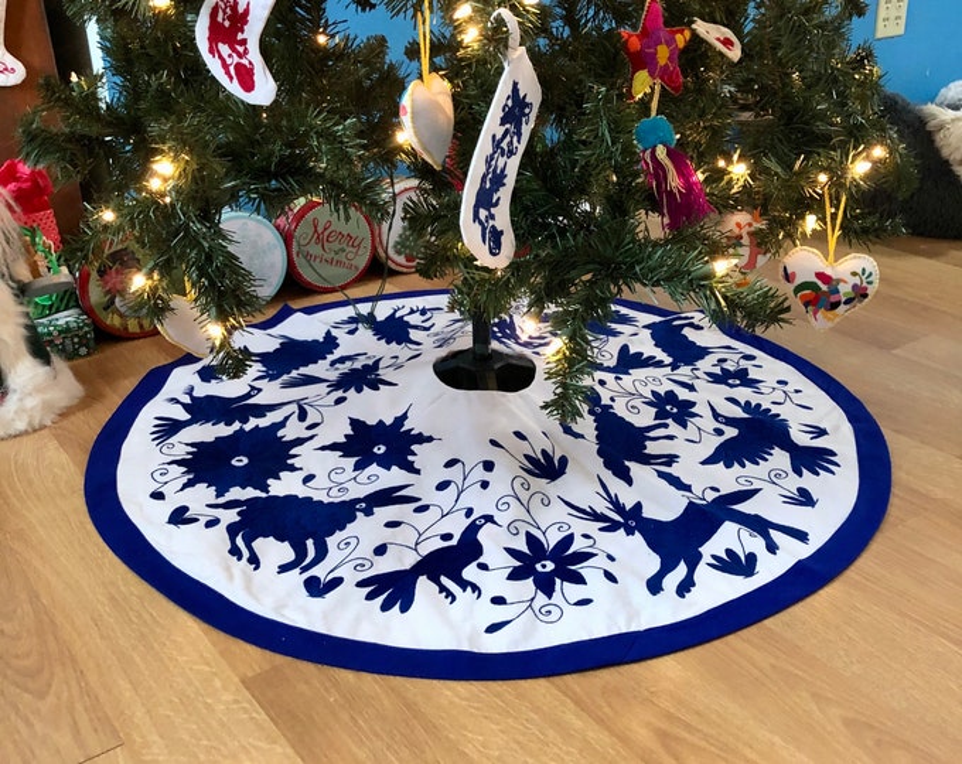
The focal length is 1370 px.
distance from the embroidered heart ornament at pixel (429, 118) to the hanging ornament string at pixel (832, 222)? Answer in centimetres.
51.8
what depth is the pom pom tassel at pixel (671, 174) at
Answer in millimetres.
1286
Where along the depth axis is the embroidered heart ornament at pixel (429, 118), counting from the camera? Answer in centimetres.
123.4
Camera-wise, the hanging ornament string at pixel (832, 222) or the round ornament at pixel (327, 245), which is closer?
hanging ornament string
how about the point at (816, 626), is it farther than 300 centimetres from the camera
No.
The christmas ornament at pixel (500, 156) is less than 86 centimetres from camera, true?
No.
